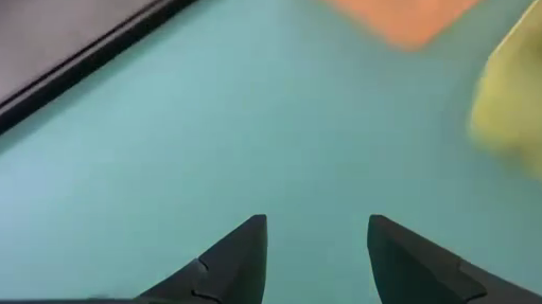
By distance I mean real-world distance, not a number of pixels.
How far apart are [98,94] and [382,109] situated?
0.256 meters

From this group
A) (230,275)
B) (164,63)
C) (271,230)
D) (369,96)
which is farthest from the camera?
(164,63)

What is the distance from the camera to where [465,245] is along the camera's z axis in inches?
8.36

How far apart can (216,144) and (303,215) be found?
0.093 metres

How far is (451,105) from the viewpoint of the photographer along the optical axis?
0.868 feet

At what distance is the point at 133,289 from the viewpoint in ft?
0.779

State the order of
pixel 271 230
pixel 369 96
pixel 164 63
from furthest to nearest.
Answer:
pixel 164 63 → pixel 369 96 → pixel 271 230

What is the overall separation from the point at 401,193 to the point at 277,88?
5.34 inches

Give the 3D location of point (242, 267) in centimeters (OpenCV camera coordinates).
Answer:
(-0.6, 2.4, 7.0)

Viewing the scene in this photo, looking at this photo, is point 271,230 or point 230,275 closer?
point 230,275

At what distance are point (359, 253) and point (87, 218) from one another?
207 millimetres

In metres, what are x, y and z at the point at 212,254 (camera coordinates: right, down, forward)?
(-0.013, 0.023, 0.076)

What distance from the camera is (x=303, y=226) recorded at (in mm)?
238

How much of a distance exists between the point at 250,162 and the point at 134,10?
0.215 m

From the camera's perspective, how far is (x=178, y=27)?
353mm

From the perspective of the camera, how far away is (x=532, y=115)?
0.246 metres

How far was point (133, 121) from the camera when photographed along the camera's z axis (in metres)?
0.307

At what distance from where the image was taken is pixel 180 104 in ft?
1.009

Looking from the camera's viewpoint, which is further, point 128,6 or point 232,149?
point 128,6

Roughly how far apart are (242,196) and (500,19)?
0.897ft

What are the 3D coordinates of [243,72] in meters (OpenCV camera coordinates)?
(-0.024, -0.071, 0.314)

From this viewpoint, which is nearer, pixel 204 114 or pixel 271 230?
pixel 271 230

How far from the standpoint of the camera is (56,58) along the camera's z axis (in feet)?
1.141
